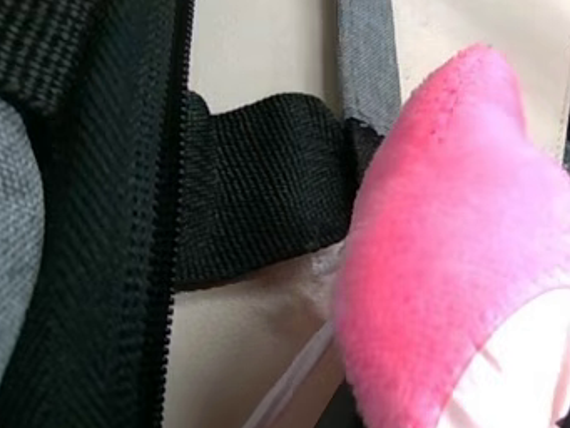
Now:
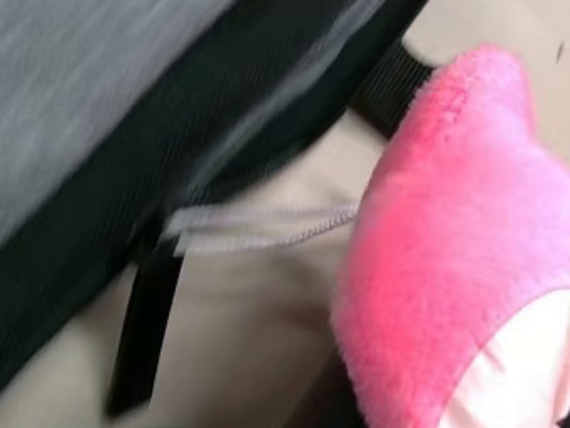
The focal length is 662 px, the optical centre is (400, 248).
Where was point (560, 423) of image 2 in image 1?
on the gripper
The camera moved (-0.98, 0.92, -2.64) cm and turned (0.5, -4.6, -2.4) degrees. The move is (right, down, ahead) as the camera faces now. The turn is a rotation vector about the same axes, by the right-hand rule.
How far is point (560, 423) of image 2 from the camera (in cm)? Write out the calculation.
In image 1: it moves with the camera, so can't triangulate
Estimated depth ≈ 6.2 cm
